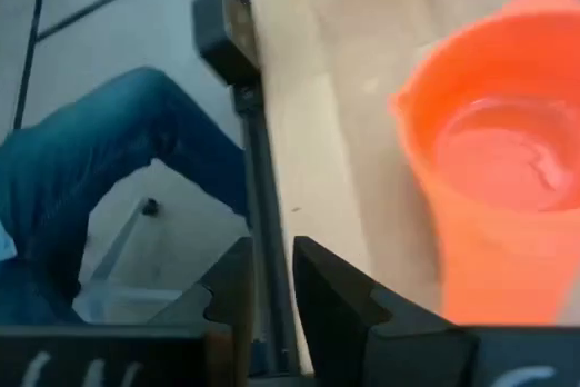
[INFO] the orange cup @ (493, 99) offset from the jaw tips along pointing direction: 3.2 inches.
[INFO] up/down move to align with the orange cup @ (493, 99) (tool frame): Up by 1.4 inches.
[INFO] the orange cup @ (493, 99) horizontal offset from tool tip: Right by 4.4 inches.
